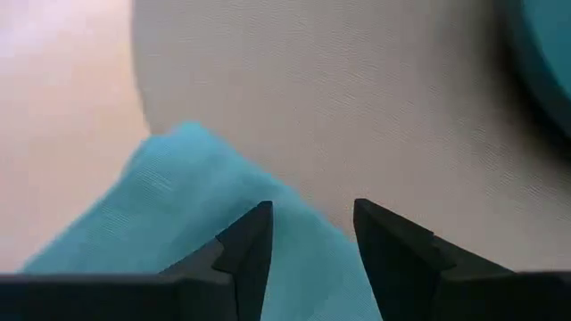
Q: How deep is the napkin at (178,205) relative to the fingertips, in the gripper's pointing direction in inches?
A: 0.5 inches
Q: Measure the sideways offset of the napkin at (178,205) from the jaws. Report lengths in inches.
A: Left by 2.2 inches
